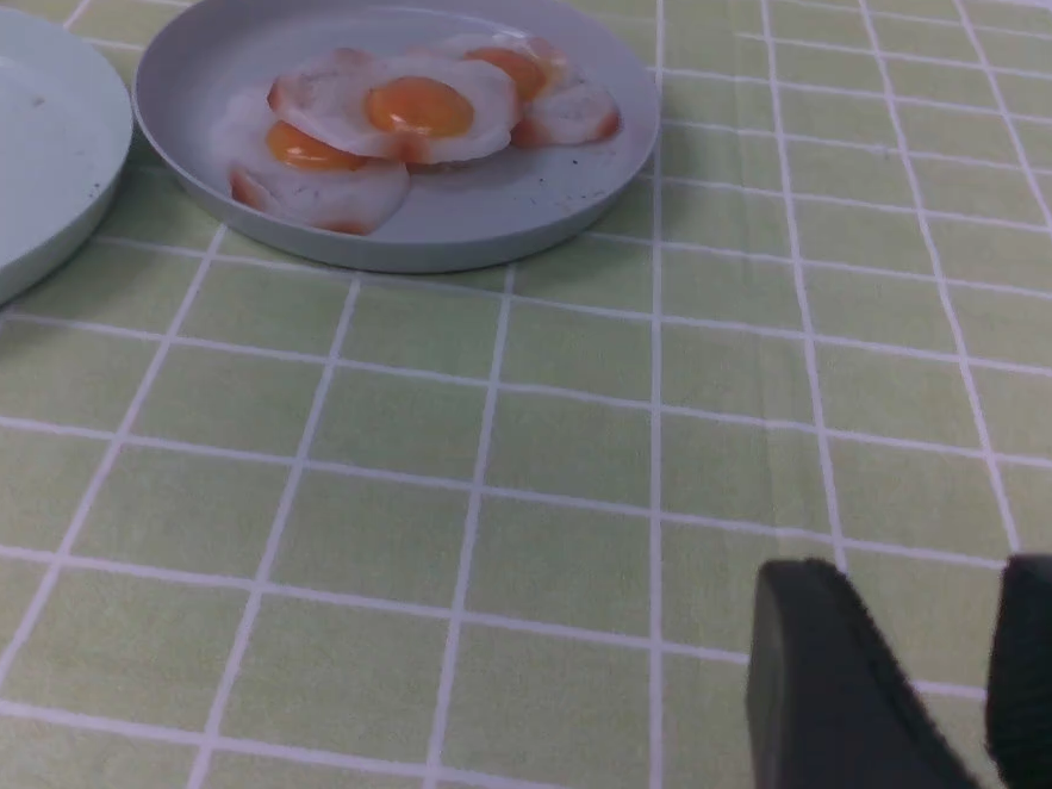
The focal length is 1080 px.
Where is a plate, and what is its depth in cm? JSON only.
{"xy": [481, 215], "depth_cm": 36.5}
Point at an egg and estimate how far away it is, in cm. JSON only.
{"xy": [312, 185], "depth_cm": 36.0}
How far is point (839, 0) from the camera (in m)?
0.511
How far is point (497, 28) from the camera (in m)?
0.451
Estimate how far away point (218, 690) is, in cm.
23.9
